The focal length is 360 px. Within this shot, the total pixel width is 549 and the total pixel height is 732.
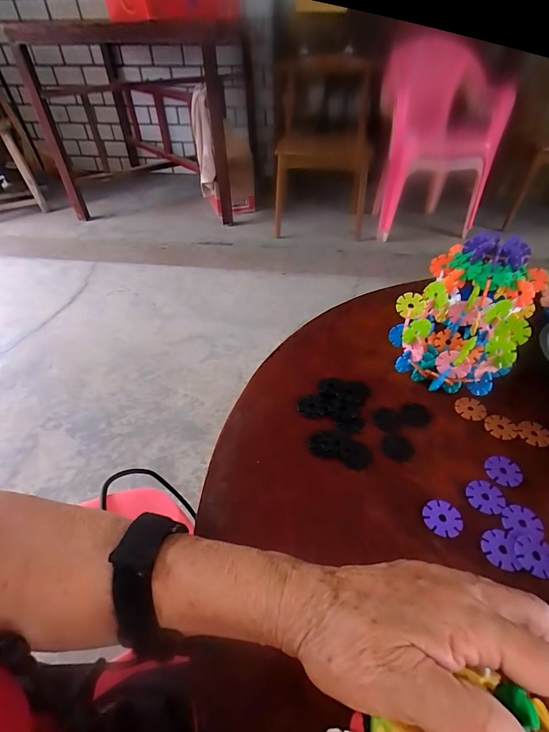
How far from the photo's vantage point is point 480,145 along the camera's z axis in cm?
142.0

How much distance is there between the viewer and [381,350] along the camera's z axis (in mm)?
463

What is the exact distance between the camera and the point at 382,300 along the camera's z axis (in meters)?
0.532

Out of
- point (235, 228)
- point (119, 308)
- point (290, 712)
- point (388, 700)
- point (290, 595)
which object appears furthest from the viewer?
point (235, 228)

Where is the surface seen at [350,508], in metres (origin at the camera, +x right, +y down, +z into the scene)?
(0.069, 0.131, 0.328)

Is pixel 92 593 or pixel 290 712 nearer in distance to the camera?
pixel 92 593

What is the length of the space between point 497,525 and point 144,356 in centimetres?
114.6

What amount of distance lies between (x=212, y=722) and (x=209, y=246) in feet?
5.840

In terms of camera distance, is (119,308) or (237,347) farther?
(119,308)

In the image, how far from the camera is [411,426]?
386mm

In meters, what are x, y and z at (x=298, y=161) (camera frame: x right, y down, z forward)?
(0.107, -0.919, 1.607)

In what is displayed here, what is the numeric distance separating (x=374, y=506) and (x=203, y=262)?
5.194ft

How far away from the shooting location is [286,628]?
164 millimetres

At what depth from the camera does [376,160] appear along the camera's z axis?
176.5 cm

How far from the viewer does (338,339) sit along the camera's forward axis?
490 mm

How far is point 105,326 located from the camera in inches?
53.28

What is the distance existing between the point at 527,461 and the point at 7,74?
9.371ft

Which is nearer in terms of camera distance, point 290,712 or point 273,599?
point 273,599

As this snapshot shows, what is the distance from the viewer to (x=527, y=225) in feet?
5.431

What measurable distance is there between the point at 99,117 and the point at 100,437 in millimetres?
2178

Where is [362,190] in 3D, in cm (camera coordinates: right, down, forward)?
(44.1, -87.8, 178.6)

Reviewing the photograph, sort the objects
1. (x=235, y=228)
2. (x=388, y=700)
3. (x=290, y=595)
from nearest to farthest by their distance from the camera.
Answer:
1. (x=388, y=700)
2. (x=290, y=595)
3. (x=235, y=228)

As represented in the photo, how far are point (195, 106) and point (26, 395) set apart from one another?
1.440 m
